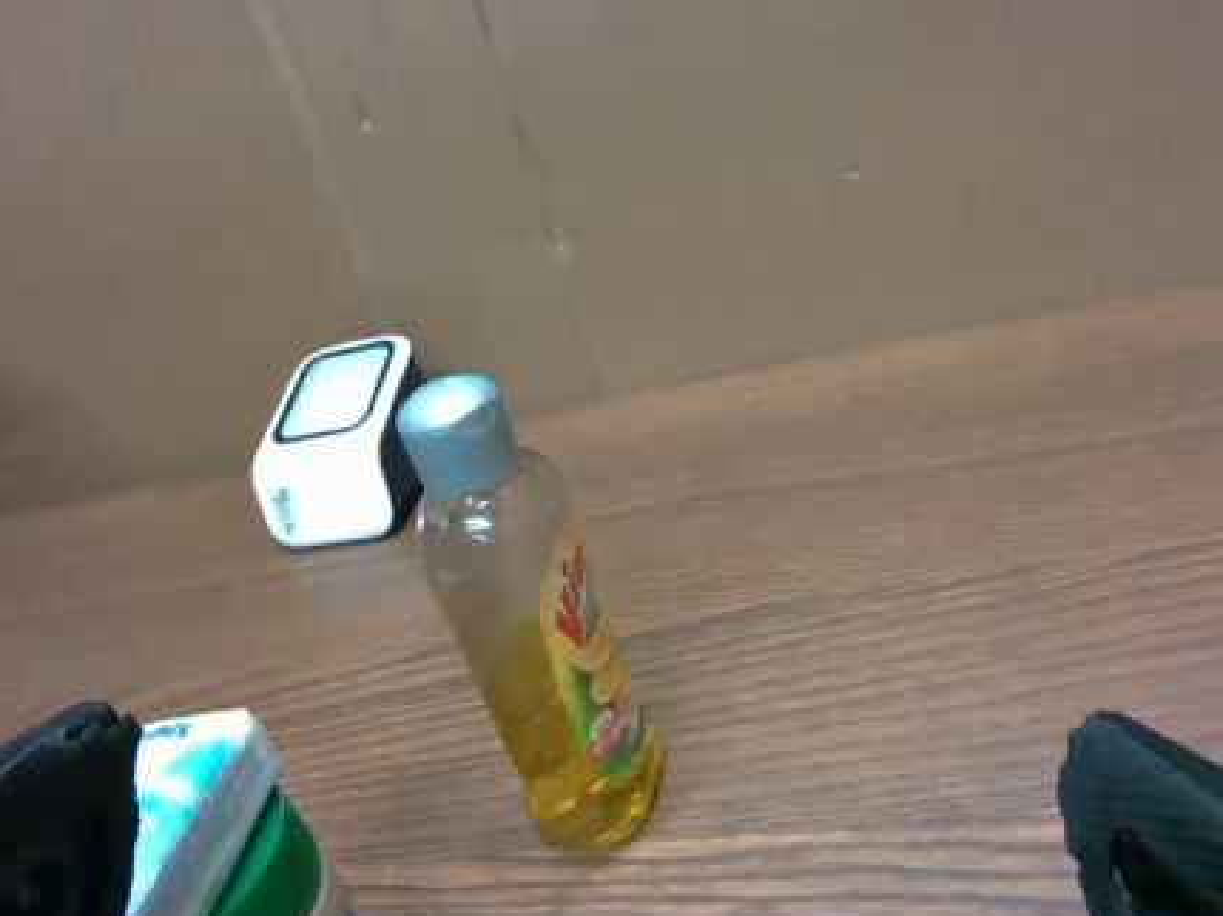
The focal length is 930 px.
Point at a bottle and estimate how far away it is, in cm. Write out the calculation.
Location: (507, 573)
Edge pixels: (457, 637), (596, 586)
Size in pixels = √((596 − 457)² + (637 − 586)²) = 148 px
True size ≈ 4.6 cm
Depth = focal length × true size / size in pixels = 930 × 4.6 / 148 = 28.9 cm
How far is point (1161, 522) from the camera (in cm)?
38.1
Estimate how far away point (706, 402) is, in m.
0.61
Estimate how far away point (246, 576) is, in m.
0.57
